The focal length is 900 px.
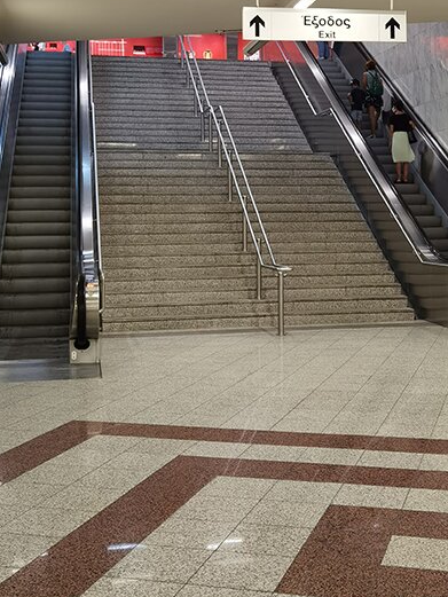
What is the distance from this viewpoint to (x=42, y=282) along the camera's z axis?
36.6 ft

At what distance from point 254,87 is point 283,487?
14.8 meters

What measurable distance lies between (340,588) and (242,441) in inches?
87.5

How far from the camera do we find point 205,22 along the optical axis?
36.3 feet

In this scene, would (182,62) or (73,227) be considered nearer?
(73,227)

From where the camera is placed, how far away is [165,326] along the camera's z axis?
10.6 meters

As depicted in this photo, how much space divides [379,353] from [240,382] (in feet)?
6.46

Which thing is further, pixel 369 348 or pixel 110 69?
pixel 110 69

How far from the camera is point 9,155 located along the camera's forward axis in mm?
13064

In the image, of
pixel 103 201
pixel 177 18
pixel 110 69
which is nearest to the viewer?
pixel 177 18

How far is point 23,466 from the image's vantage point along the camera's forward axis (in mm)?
5240

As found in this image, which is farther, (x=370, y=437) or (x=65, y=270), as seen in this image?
(x=65, y=270)

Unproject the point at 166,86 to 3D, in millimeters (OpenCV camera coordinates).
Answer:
(-1182, -4332, 18116)

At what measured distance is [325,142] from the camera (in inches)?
616

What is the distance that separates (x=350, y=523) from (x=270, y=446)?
4.60 ft

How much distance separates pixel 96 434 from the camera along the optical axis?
5.94m

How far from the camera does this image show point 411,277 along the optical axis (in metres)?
11.7

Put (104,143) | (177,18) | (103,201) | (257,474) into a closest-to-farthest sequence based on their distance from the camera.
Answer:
(257,474)
(177,18)
(103,201)
(104,143)

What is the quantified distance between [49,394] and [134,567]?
3.69m

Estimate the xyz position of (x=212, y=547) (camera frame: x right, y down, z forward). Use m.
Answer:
(-0.04, 1.04, 3.94)

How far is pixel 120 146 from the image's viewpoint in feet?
49.2

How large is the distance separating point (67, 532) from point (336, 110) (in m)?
12.3

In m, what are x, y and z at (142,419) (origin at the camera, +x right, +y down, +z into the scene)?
(-0.55, 0.82, 6.32)
